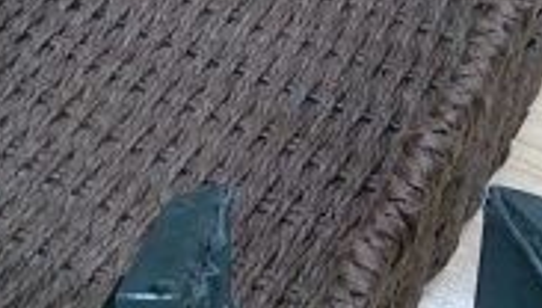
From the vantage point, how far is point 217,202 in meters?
0.10

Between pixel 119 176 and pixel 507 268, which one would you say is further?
pixel 119 176

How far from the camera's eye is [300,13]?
0.879 feet

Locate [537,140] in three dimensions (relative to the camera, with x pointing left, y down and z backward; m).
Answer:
(-0.102, -0.005, -0.242)

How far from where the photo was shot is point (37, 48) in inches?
10.63

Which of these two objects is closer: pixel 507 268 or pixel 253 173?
pixel 507 268

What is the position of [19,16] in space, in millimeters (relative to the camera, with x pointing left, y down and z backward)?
(106, -58, -282)

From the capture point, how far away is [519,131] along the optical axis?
9.59 inches

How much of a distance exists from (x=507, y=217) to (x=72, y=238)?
0.17m

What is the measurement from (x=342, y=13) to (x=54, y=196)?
5.22 inches

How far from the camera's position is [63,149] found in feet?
0.79

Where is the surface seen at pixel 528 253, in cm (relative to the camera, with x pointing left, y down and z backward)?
(-3.4, 1.3, -8.2)

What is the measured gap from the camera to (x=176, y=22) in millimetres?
272

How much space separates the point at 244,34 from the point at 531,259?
199 mm

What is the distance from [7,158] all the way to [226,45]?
0.307ft

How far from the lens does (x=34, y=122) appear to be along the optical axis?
250mm

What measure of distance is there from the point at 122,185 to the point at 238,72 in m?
0.06

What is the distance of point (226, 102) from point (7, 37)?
10.1 cm

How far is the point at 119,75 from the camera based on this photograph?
259 millimetres

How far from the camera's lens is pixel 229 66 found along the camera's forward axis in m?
0.26
